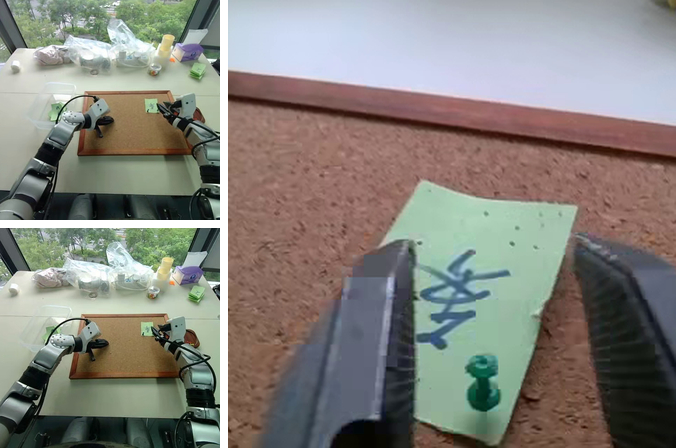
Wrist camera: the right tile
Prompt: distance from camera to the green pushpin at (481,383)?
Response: 121 millimetres.

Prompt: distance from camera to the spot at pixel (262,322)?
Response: 148 millimetres.

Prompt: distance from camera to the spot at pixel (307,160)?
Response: 200 millimetres.

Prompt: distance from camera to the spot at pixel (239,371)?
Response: 137 millimetres.

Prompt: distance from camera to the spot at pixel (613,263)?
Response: 81 millimetres.

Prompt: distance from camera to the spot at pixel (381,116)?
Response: 218 millimetres.

